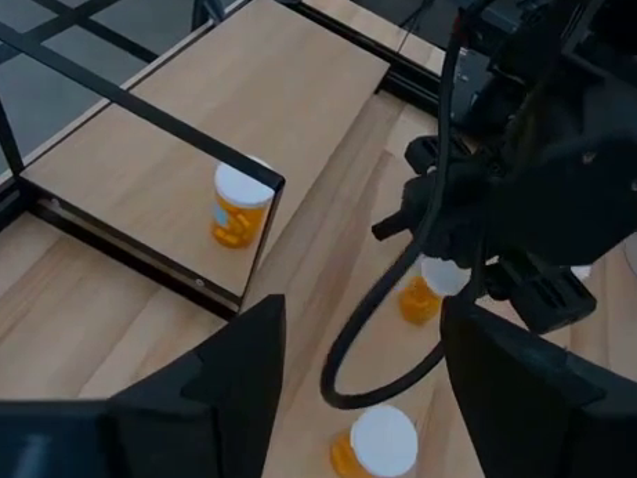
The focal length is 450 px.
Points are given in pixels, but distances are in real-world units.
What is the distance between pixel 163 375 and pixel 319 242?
0.385 metres

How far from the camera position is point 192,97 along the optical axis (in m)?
0.446

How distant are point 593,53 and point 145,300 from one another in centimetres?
34.3

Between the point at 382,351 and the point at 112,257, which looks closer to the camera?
the point at 112,257

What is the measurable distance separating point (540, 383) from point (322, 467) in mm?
310

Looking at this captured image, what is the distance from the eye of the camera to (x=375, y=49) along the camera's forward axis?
0.655 meters

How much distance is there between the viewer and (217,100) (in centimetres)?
45.4

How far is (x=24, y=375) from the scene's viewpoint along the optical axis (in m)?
0.313

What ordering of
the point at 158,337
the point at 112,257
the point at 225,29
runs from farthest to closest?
1. the point at 225,29
2. the point at 112,257
3. the point at 158,337

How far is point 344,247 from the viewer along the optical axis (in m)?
0.456

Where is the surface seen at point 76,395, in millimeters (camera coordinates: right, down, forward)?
(-170, 110, 315)

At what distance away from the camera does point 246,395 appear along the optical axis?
70 millimetres

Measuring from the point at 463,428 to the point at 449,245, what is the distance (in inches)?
8.10

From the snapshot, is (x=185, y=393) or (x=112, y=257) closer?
(x=185, y=393)

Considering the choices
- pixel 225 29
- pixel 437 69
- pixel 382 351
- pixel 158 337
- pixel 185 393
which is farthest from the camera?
pixel 437 69

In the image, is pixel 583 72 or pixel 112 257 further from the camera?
pixel 112 257

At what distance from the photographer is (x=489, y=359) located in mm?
82

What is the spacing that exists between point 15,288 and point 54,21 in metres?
1.878

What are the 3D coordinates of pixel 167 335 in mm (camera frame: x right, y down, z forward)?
(-119, 76, 357)

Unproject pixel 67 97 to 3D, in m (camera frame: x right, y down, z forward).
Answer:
(-0.861, -0.485, 1.548)

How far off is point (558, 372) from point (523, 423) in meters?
0.011

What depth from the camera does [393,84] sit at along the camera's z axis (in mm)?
630

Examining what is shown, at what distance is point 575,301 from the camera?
28.5 cm
